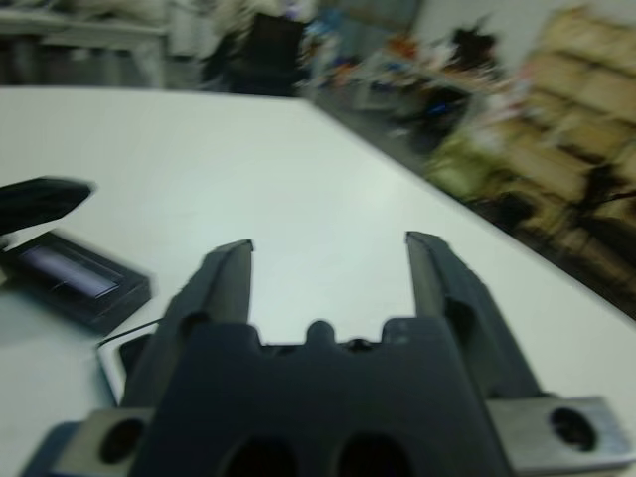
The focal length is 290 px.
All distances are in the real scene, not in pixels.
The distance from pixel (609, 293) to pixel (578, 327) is 2.21 meters.
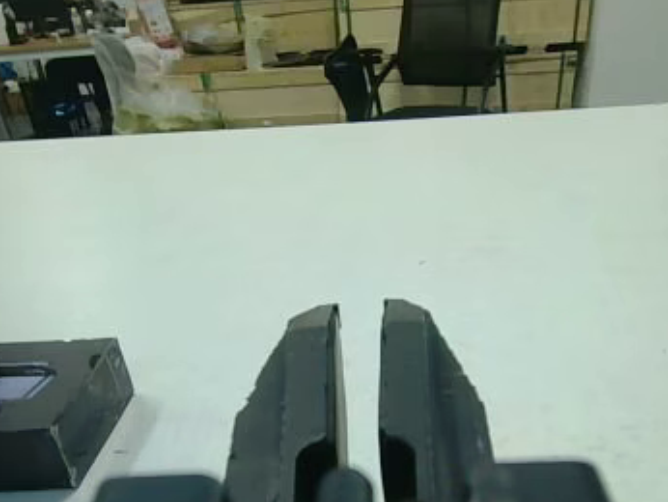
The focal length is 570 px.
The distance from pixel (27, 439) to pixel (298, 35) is 3.03 meters.
